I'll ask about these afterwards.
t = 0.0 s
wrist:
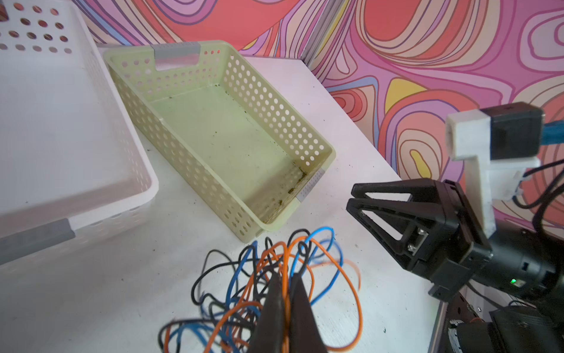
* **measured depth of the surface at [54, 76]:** 277 millimeters.
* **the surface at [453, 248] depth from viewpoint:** 161 millimeters.
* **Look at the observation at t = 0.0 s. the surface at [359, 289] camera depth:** 332 millimeters.
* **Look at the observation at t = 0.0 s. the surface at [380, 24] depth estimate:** 559 millimeters.
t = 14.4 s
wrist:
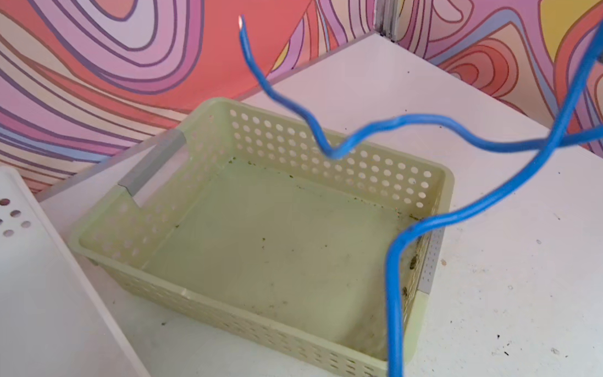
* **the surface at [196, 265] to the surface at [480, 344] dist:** 298 millimeters.
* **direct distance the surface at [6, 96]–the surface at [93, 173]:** 113 millimeters.
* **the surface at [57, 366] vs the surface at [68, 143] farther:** The surface at [68, 143].
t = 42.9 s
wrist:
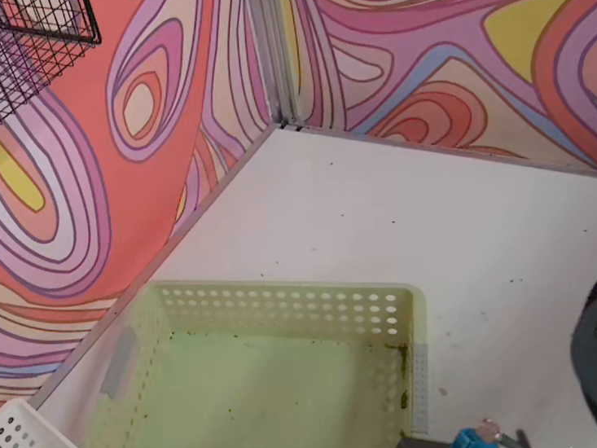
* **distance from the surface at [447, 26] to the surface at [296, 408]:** 485 millimeters.
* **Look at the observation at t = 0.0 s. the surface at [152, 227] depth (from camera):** 245 millimeters.
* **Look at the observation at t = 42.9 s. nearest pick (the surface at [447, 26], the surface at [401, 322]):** The surface at [401, 322].
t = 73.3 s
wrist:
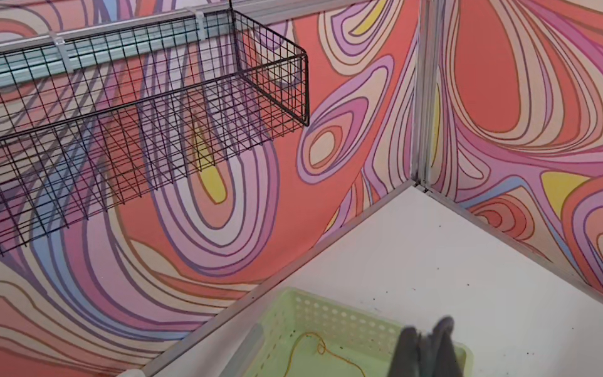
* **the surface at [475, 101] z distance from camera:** 784 millimeters.
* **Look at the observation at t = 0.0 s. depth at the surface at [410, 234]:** 187 millimeters.
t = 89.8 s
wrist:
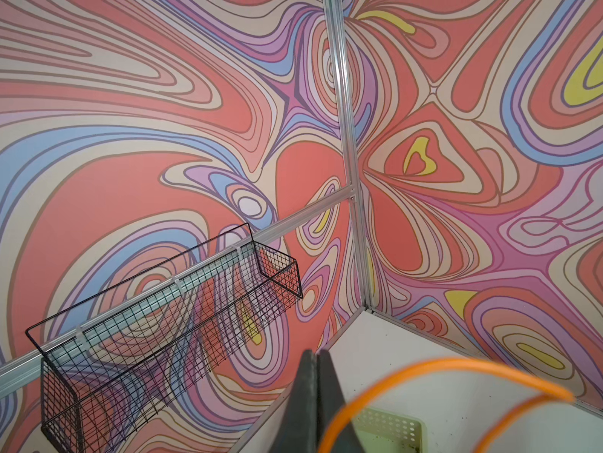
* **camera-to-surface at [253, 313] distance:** 678 millimeters.
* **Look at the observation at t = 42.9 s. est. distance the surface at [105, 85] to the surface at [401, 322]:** 427 millimeters.
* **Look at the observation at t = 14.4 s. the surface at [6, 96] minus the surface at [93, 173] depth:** -75 millimeters.
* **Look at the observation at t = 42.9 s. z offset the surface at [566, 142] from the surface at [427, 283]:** 144 millimeters.
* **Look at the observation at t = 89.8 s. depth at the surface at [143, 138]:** 473 millimeters.
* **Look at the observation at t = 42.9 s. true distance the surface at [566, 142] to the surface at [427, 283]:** 273 millimeters.
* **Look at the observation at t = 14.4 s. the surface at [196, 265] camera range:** 417 millimeters.
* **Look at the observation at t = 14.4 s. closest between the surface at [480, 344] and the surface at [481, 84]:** The surface at [480, 344].
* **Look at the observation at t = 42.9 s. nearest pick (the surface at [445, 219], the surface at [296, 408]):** The surface at [296, 408].
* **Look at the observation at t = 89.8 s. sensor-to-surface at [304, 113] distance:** 692 millimeters.
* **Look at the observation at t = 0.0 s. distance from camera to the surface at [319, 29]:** 671 millimeters.
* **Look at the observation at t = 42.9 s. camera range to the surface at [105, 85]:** 666 millimeters.
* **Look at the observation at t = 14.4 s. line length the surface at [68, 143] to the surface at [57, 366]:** 261 millimeters.
